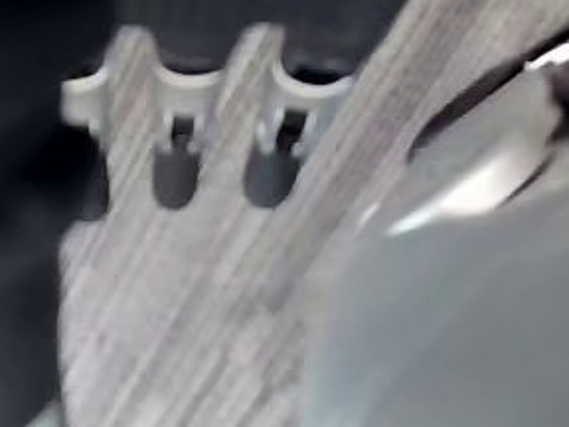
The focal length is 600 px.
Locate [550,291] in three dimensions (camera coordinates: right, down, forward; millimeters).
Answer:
(60, 19, 160)

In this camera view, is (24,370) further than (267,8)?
No

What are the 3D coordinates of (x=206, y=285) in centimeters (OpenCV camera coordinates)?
(-7.8, 7.3, 62.5)

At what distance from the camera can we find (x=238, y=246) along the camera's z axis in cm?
61.8

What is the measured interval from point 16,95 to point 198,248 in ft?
1.900

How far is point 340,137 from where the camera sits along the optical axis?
1.968 ft

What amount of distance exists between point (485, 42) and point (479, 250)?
428mm

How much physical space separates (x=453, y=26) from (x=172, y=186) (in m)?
0.424

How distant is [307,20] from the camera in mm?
111

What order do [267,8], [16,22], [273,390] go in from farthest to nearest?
[273,390] → [267,8] → [16,22]

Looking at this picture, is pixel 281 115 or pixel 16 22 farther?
pixel 281 115

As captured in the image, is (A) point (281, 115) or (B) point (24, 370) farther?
(A) point (281, 115)

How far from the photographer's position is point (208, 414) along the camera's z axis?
0.628m

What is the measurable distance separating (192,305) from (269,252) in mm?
99

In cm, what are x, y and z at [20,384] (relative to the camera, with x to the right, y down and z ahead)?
(-2.6, 1.7, 5.6)

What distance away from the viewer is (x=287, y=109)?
0.173m

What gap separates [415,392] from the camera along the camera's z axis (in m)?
0.166

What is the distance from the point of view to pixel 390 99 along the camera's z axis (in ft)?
1.940

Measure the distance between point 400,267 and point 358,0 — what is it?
12.2cm

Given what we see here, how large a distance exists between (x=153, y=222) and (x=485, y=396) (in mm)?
518

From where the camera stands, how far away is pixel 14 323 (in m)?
0.055

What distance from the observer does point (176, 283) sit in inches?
24.87

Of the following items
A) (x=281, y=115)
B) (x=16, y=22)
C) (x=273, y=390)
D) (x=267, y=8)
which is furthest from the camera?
(x=273, y=390)
